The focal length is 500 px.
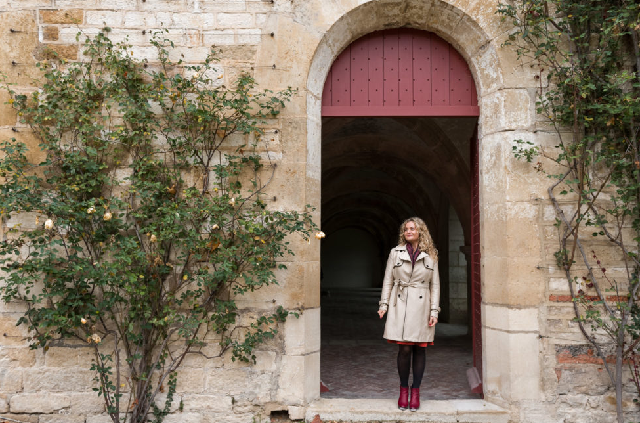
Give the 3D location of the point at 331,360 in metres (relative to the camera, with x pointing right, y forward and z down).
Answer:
(0.14, 5.66, 1.70)

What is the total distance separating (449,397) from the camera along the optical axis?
13.8 feet

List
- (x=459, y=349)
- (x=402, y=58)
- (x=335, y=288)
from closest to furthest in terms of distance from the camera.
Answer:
(x=402, y=58) → (x=459, y=349) → (x=335, y=288)

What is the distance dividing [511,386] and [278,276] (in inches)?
76.0

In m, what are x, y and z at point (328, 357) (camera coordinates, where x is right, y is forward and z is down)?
(0.10, 5.80, 1.71)

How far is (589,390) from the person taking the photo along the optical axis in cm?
365

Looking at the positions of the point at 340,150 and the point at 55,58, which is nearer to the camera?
the point at 55,58

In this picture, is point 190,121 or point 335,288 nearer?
point 190,121

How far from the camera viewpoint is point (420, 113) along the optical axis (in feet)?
13.7

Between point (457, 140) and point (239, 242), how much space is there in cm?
447

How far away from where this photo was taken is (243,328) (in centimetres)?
379

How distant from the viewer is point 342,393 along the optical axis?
426 cm

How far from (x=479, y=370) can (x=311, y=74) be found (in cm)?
292

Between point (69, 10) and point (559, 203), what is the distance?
4.12 m

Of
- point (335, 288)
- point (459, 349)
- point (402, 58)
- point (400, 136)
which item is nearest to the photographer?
point (402, 58)

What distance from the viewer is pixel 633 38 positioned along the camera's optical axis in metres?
3.66

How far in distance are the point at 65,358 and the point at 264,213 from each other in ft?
6.21

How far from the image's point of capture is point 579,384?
3661mm

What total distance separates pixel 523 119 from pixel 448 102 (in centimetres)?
64

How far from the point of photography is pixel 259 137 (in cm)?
389

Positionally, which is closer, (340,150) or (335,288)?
(340,150)

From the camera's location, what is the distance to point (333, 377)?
486cm

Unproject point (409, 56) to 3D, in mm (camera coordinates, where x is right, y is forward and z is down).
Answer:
(773, 4272, -1328)
